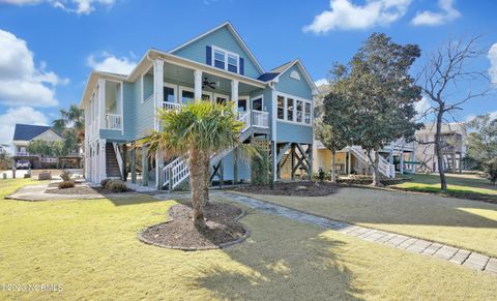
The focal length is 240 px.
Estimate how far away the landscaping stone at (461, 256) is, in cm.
402.0
